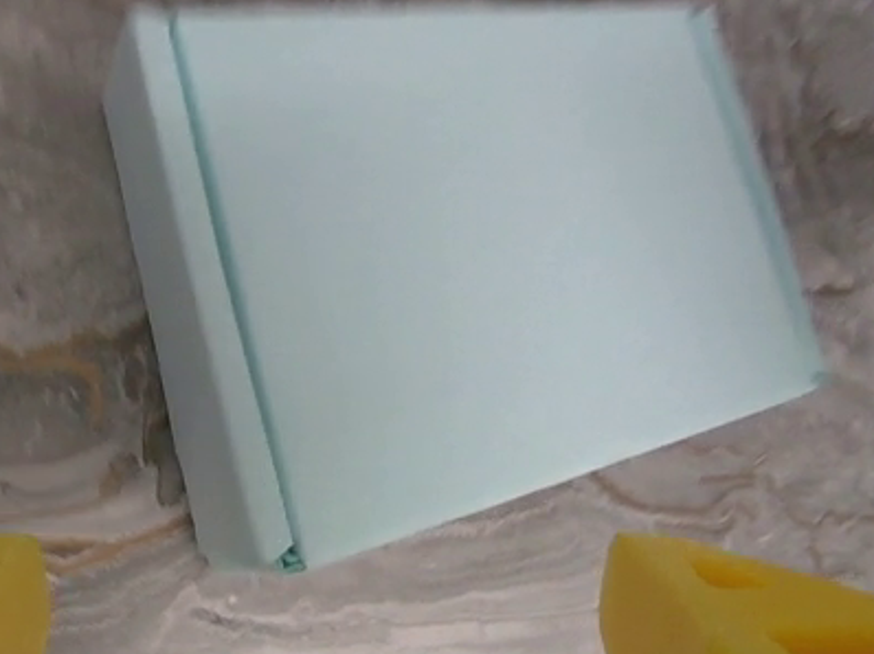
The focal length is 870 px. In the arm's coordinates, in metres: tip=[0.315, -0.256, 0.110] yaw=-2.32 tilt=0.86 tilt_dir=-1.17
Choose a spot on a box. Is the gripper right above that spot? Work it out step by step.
Box: pixel (477, 257)
Where the gripper would land: (129, 562)
Gap right in the image ≈ 0.056 m
Gap up in the image ≈ 0.059 m
Image right, in the arm's axes = (cos(yaw), sin(yaw)) = (cos(-2.32), sin(-2.32)) = (-0.681, -0.732)
Image up, in the arm's axes = (-sin(yaw), cos(yaw)) = (0.732, -0.681)
Move = gap right · image right + gap up · image up = 0.056 · (-0.681, -0.732) + 0.059 · (0.732, -0.681) = (0.005, -0.081) m
Target = tip + move = (0.315, -0.256) + (0.005, -0.081) = (0.320, -0.337) m
Distance to move = √(0.005² + (-0.081)²) = 0.081 m
Lined up (within 0.02 m)? 0.081 ≥ 0.02, so no
